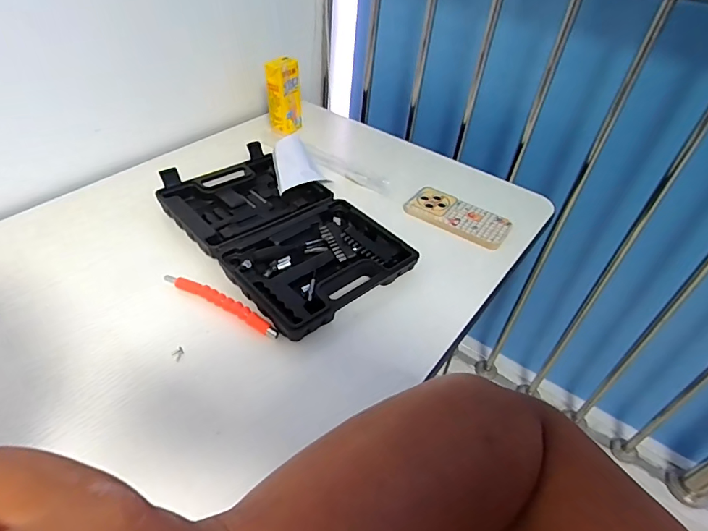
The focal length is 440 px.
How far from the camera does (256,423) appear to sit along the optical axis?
0.426 meters

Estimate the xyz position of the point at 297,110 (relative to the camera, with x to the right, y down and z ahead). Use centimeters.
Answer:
(-11.2, -30.7, 86.4)

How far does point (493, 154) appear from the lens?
0.922 metres

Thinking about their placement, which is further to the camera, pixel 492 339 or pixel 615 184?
pixel 492 339

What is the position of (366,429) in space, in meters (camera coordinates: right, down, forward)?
(0.006, 0.074, 0.197)

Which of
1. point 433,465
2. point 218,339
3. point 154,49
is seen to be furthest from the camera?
point 154,49

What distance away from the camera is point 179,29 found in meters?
0.781

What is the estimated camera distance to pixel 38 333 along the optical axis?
476 millimetres

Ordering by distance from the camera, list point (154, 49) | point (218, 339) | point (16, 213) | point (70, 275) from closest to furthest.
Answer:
point (218, 339) → point (70, 275) → point (16, 213) → point (154, 49)

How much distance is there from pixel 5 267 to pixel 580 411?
1.259 m

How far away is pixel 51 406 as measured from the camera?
41.3cm

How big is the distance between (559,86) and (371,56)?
1.309ft

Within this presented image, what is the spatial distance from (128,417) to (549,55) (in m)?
0.827

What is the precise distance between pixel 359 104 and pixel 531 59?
1.295ft

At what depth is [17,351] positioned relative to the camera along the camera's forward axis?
45.4 cm

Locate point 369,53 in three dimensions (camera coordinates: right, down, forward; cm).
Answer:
(3.5, -47.1, 97.2)

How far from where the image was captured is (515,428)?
0.232 meters

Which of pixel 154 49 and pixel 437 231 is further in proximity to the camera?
pixel 154 49

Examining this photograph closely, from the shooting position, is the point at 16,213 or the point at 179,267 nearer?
the point at 179,267

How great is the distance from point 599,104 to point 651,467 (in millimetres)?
895

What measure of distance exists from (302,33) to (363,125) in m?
0.232

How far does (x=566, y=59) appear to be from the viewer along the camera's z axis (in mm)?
802

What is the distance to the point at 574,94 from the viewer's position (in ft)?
2.628
